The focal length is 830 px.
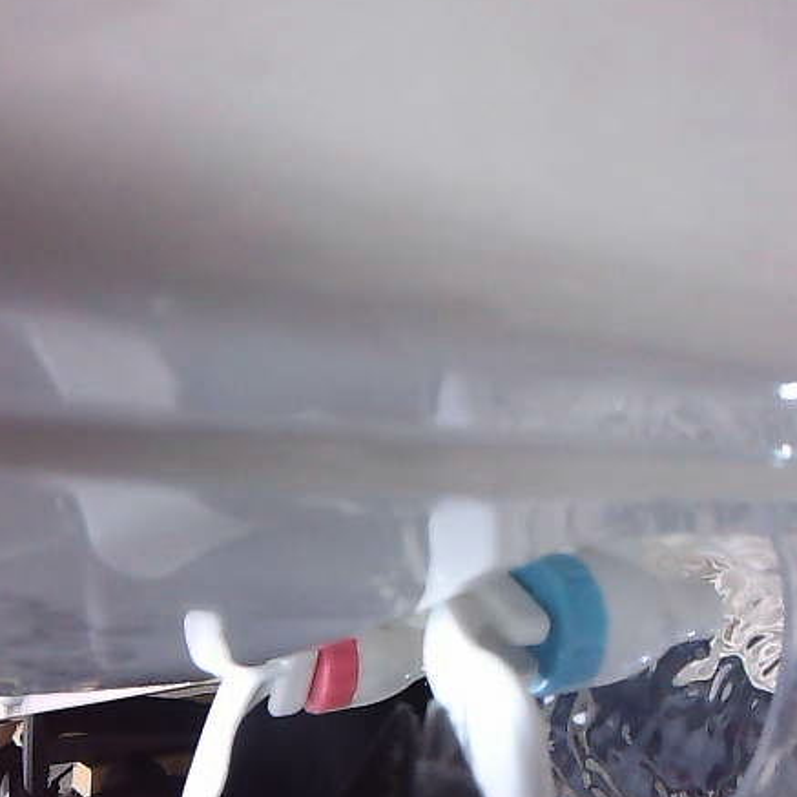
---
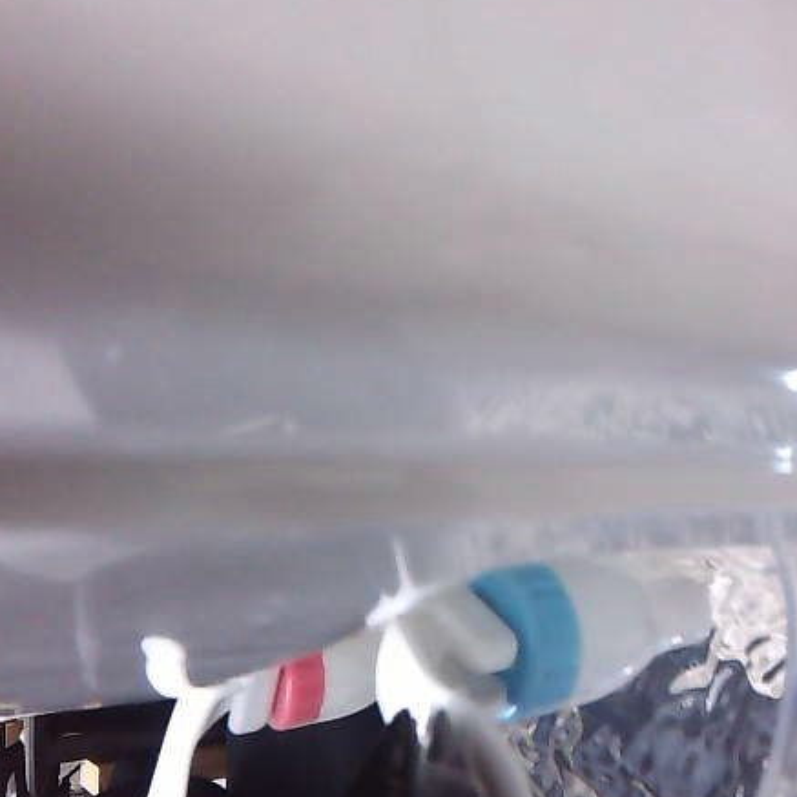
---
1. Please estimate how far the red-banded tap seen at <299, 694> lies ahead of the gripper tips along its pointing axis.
Looking down the gripper's axis, the fingertips are behind the red-banded tap seen at <299, 694> by 7 centimetres.
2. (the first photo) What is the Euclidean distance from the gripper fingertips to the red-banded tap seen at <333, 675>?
The distance from the fingertips to the red-banded tap seen at <333, 675> is 14 centimetres.
